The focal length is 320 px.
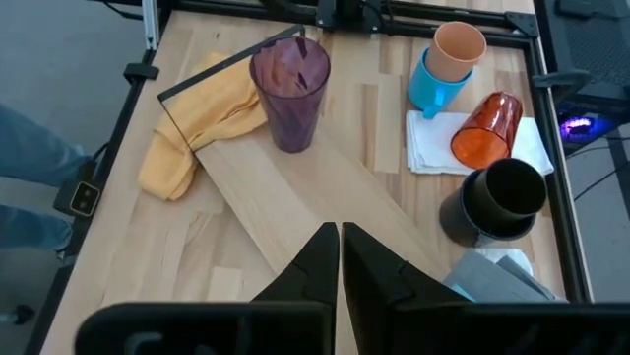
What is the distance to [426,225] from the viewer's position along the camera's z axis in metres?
0.506

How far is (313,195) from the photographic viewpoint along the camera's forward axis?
1.546 ft

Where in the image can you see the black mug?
(497, 201)

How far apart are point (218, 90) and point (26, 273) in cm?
123.5

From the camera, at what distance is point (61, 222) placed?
115.7 cm

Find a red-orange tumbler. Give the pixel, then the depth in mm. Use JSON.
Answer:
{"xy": [488, 128], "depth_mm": 478}

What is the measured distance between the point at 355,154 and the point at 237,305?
20.41 inches

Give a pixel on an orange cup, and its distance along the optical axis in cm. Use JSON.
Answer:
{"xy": [460, 44], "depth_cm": 50.3}

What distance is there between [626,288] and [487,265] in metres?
1.542

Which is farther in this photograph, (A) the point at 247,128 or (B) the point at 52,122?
(B) the point at 52,122

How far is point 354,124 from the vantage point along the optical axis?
0.566 metres

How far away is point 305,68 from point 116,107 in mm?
1430

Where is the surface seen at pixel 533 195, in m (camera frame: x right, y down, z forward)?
(0.284, 0.021, 0.406)

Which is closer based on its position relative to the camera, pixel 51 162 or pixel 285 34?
pixel 285 34

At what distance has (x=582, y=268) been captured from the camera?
1.571 feet

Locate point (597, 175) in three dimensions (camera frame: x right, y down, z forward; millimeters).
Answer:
(1316, -22, 1457)

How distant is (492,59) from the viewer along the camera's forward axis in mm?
638

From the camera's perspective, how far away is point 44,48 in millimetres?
1607

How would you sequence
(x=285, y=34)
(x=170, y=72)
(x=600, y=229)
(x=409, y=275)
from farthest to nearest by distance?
(x=600, y=229) → (x=170, y=72) → (x=285, y=34) → (x=409, y=275)

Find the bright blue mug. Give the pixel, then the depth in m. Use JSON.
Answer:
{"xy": [429, 88], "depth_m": 0.519}

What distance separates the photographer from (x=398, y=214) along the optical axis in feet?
1.541
